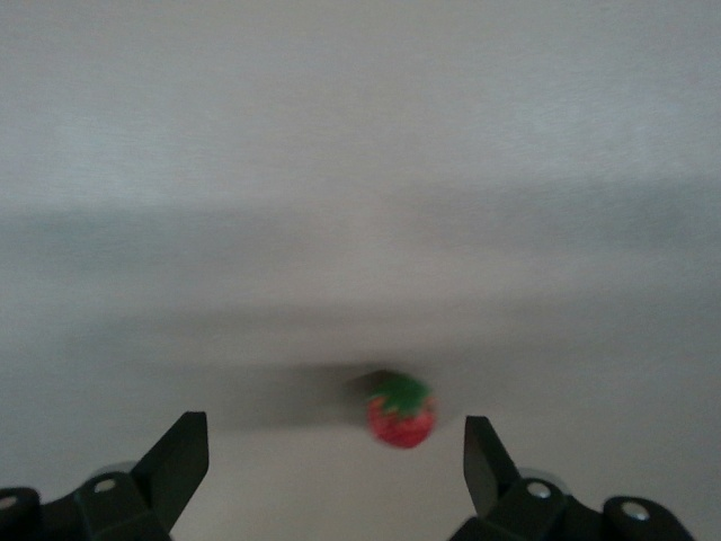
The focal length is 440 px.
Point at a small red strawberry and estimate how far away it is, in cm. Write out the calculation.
Location: (401, 406)
Opposite edges: (370, 396), (432, 426)
Apparent size = √((432 − 370)² + (426 − 396)²) = 69 px
Real size ≈ 3.0 cm
Distance from the camera = focal length × real size / apparent size = 440 × 3.0 / 69 = 19.1 cm
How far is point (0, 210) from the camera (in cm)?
19.8
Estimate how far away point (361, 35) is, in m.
0.182
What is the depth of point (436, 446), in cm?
21.7
